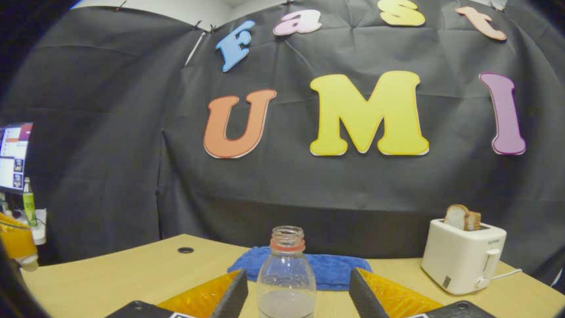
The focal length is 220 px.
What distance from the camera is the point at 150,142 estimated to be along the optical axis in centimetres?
100.9

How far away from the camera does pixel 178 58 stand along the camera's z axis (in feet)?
3.812

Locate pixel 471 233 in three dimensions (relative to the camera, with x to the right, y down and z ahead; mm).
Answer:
(373, 157, 268)

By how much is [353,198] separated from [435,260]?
0.310 m

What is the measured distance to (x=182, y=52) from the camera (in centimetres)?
118.5

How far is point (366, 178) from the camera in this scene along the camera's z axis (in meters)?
0.571

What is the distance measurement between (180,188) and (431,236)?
40.36 inches

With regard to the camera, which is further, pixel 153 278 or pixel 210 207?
pixel 210 207

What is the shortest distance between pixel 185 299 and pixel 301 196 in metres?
0.577

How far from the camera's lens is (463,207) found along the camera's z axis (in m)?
0.341

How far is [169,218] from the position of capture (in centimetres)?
94.9

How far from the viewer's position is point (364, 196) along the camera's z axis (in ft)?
1.847

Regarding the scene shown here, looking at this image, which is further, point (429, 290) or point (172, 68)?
point (172, 68)

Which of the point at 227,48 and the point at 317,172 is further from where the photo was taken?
the point at 227,48

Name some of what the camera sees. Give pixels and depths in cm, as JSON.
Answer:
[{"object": "folded blue cloth", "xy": [336, 272], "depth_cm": 41.5}, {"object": "bottle", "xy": [286, 293], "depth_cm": 15.3}, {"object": "white toaster", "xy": [463, 255], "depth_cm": 25.2}]

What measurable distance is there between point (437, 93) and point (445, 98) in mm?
33

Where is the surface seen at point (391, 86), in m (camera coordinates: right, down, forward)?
(0.337, -0.273, 0.578)

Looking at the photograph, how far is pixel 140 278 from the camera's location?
1.132 ft
